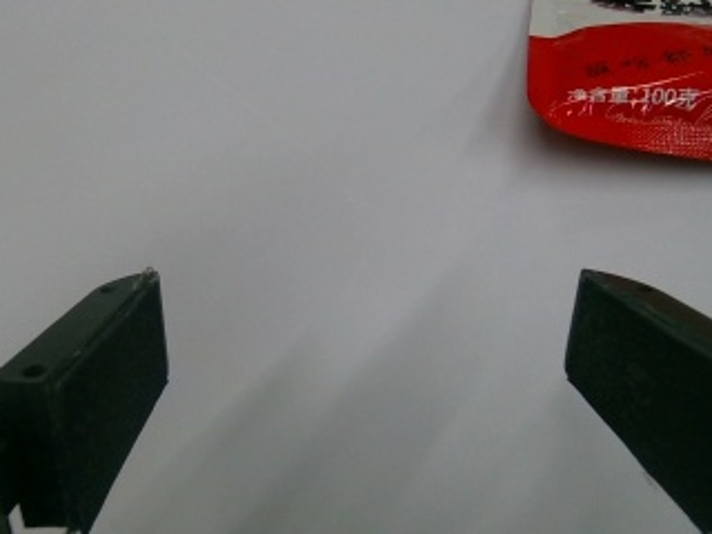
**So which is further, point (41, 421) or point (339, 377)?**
That would be point (339, 377).

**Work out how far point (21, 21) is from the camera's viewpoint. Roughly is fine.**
Around 0.23 m.

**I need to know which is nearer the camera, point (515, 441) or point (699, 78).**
Should be point (515, 441).

